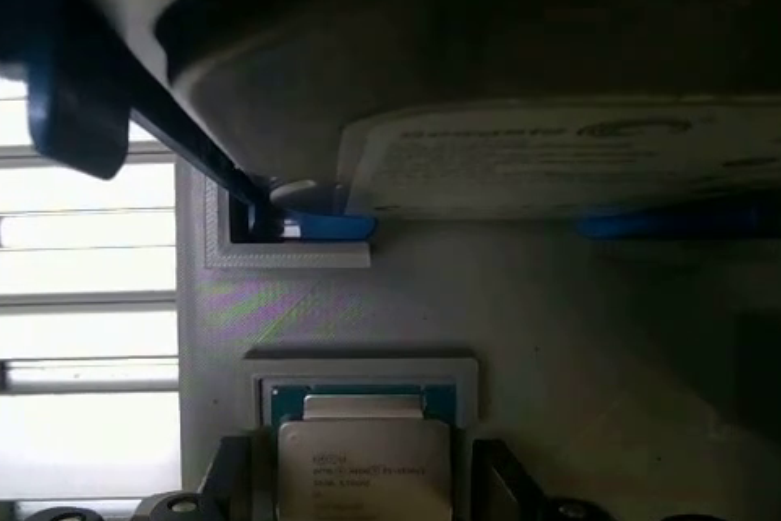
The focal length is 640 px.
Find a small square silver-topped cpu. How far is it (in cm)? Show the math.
Position in the image: (362, 482)
Endpoints: (277, 499), (449, 496)
Apparent size = sqrt((449 - 277)^2 + (499 - 496)^2) = 172 px
Actual size: about 4.1 cm
Depth = focal length * actual size / apparent size = 640 * 4.1 / 172 = 15.3 cm
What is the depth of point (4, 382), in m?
0.178
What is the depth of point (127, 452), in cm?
17.6
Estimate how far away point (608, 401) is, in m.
0.164
